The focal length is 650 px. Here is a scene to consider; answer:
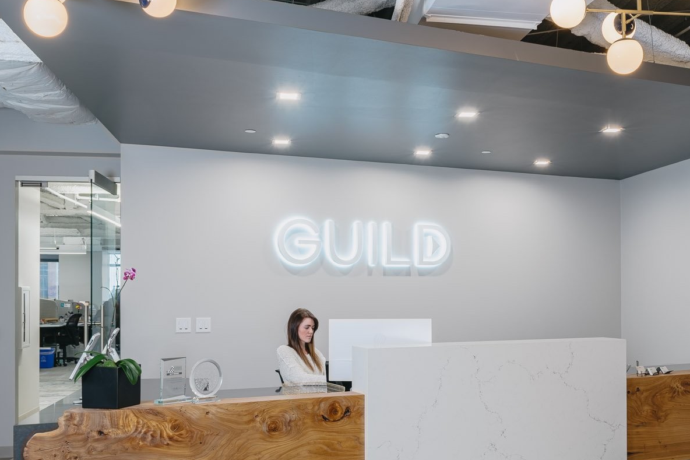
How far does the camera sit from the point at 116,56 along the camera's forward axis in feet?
12.1

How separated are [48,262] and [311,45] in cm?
1632

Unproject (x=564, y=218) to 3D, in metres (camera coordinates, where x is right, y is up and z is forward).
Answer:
(2.25, 0.12, 6.48)

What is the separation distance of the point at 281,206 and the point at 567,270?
9.61 ft

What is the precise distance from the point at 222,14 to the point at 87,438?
6.74ft

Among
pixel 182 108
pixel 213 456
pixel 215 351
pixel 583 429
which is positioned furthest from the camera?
pixel 215 351

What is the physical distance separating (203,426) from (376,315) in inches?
115

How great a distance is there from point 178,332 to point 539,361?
3093 millimetres

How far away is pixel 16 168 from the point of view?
6367 millimetres

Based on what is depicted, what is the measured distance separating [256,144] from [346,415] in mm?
2790

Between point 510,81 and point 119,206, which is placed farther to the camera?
point 119,206

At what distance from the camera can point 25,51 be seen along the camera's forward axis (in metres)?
3.90

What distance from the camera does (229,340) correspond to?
5.65m

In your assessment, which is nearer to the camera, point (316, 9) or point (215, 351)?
point (316, 9)

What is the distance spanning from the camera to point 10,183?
633 centimetres

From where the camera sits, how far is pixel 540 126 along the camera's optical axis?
481 cm

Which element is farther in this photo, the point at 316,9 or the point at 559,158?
the point at 559,158

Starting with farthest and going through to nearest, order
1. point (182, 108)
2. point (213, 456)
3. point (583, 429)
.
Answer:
point (182, 108)
point (583, 429)
point (213, 456)

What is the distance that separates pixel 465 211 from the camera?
6248 millimetres

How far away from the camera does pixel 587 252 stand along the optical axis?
6498 mm

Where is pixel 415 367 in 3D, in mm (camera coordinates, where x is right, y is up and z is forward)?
(402, -771, 3591)

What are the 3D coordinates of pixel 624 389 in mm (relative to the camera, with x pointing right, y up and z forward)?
(1808, -1026, 3989)

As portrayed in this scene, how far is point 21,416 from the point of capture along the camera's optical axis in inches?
252
